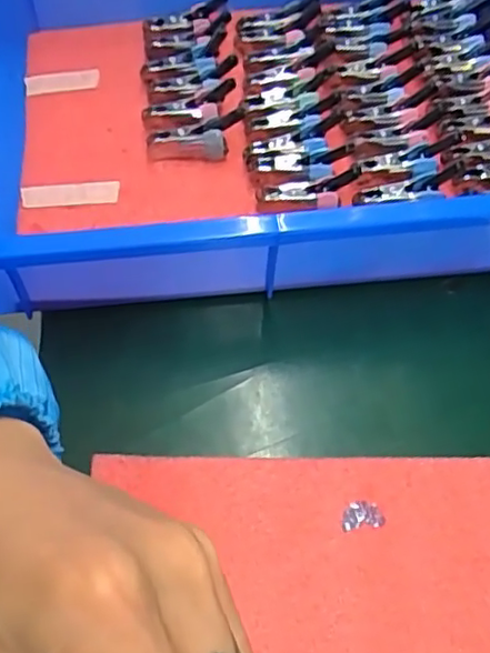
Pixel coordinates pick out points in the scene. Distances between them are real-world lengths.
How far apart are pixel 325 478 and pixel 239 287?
0.434ft

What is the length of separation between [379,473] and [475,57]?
0.325 m

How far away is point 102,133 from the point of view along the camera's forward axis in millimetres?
490

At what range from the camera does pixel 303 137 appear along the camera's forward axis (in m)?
0.469

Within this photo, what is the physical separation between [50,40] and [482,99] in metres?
0.325

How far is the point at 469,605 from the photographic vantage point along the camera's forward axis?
328mm

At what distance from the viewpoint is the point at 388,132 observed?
0.480 meters

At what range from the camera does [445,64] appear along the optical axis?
51.5cm

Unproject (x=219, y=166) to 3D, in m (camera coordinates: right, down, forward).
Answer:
(-0.019, -0.107, 0.479)

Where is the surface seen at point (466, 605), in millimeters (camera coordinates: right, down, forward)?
(111, 142, 328)

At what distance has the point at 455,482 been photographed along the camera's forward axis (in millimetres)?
362

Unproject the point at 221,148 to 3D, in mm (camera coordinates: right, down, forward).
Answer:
(-17, -118, 476)

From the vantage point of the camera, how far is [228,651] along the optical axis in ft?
0.514

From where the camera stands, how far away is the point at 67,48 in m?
0.539

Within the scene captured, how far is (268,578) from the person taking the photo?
1.095ft

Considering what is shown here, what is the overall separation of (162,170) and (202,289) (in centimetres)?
10.8

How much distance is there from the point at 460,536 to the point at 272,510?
0.099m

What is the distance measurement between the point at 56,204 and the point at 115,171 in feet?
0.161
